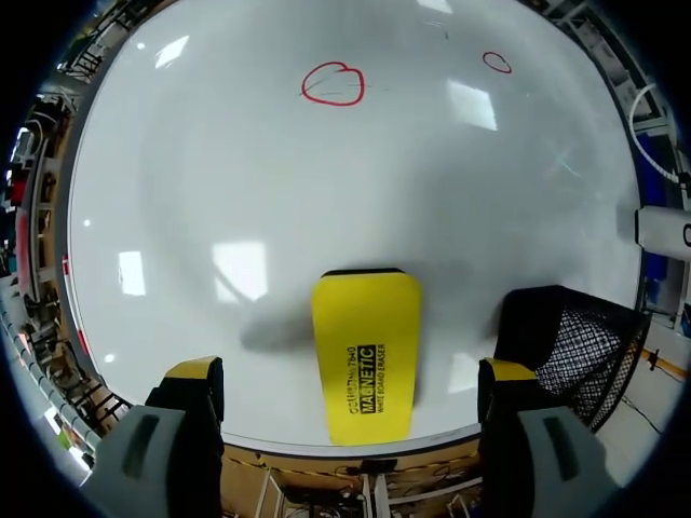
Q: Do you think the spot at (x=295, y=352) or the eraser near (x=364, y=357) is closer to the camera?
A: eraser near (x=364, y=357)
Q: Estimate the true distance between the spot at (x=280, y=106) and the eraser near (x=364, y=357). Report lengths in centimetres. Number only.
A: 14.8
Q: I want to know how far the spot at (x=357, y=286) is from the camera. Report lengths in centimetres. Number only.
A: 9.8
